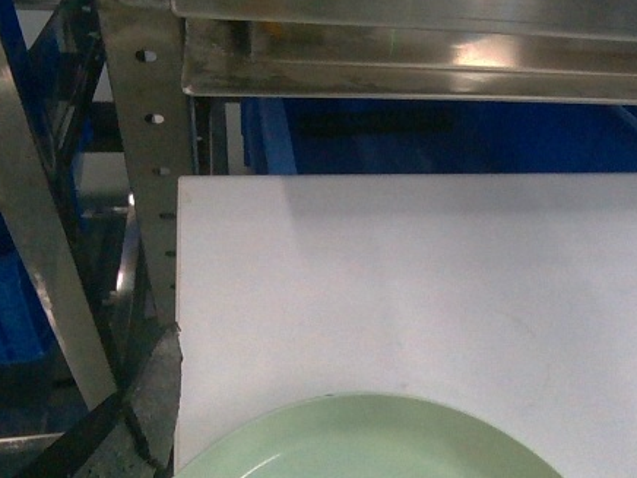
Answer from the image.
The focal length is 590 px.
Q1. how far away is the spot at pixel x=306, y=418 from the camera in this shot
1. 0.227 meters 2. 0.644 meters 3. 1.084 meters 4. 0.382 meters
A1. 1.

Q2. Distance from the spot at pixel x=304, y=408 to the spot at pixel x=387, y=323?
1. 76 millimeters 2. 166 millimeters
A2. 1.

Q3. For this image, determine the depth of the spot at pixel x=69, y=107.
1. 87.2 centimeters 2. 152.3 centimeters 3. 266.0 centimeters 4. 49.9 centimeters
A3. 4.

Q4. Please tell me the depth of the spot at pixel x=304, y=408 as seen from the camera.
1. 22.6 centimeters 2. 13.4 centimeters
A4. 1.

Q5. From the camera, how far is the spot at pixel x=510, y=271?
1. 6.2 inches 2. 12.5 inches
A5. 2.

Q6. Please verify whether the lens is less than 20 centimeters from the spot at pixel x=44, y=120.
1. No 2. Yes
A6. 1.

